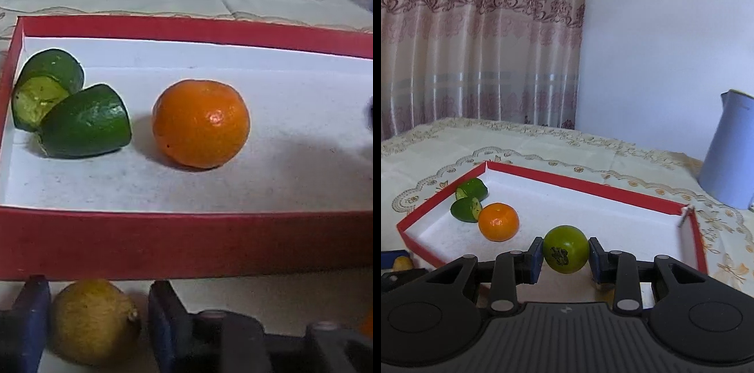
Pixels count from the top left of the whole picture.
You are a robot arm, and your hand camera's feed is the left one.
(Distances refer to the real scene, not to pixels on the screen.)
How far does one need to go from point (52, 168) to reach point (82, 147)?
17 millimetres

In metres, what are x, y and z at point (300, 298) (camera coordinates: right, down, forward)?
(0.043, 0.041, 0.184)

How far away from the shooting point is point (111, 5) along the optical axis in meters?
0.440

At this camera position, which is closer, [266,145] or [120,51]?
[266,145]

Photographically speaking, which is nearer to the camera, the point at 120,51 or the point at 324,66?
the point at 120,51

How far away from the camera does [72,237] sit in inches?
6.34

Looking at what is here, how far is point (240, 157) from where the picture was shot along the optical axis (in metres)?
0.254

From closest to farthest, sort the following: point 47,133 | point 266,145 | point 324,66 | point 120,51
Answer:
point 47,133, point 266,145, point 120,51, point 324,66

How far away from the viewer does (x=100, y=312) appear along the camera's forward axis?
0.448 ft

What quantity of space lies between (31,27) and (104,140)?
0.118 m

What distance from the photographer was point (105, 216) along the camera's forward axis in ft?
0.514

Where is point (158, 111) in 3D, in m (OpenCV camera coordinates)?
(-0.012, -0.034, 0.228)

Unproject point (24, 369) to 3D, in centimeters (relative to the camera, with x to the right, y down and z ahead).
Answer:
(-3.2, 3.8, 9.8)

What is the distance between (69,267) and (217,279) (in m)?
0.054

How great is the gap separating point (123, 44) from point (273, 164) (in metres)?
0.127

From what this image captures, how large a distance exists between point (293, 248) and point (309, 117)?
139 mm

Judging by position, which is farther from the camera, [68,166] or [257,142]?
[257,142]

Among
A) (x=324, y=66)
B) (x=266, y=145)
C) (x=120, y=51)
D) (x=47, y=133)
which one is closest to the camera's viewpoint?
(x=47, y=133)

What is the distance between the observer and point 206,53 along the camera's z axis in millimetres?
328

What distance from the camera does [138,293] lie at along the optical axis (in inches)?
6.88

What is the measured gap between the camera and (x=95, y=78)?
30.1cm

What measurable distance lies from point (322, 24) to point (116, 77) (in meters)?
0.264

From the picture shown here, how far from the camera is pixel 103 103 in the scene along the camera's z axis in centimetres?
22.2
